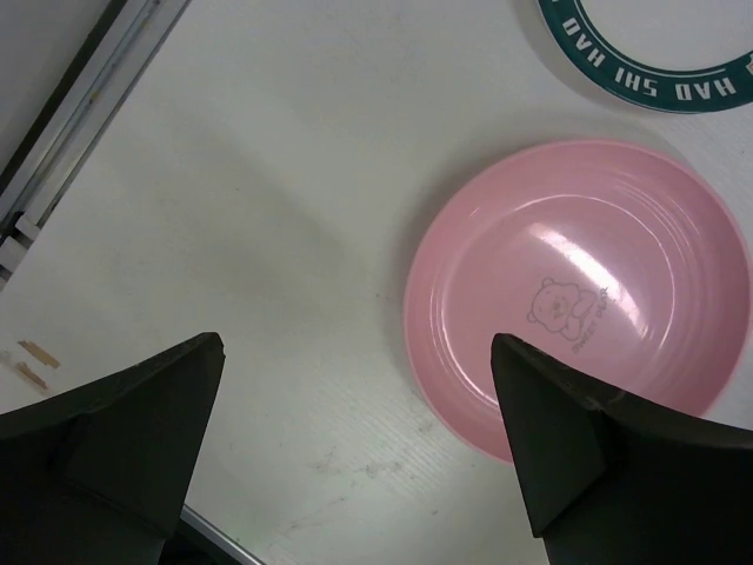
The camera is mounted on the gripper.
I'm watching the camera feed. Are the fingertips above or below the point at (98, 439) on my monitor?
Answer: Above.
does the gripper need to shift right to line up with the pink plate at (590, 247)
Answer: yes
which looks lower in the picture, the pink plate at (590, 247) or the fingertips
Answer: The fingertips.
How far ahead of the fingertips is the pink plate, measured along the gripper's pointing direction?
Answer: 11.4 cm.
